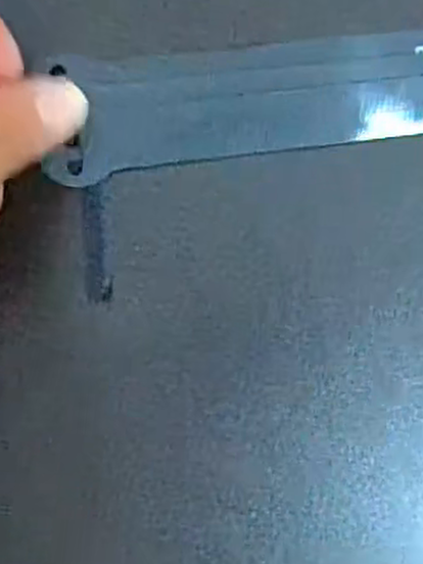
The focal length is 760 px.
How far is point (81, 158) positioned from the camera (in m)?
0.266

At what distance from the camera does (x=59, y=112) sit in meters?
0.240

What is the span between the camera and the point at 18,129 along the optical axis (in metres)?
0.231

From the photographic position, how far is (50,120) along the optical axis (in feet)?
0.782

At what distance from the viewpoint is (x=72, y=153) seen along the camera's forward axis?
265 millimetres

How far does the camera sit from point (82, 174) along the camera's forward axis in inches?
10.44
